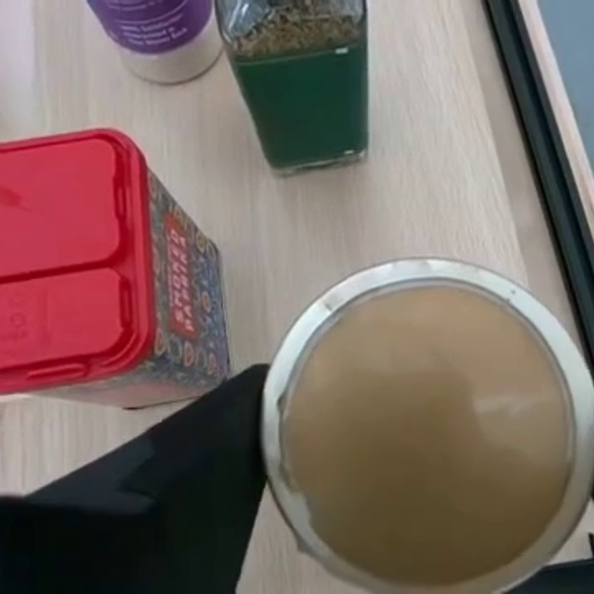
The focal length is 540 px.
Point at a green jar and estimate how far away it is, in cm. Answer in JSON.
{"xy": [296, 83], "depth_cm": 16.6}
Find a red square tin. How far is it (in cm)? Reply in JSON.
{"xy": [66, 271], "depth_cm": 13.0}
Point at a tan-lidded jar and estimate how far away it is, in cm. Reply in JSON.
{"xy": [426, 419], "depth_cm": 9.1}
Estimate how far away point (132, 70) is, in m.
0.231
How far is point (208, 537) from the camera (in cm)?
7.6
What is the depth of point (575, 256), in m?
0.326
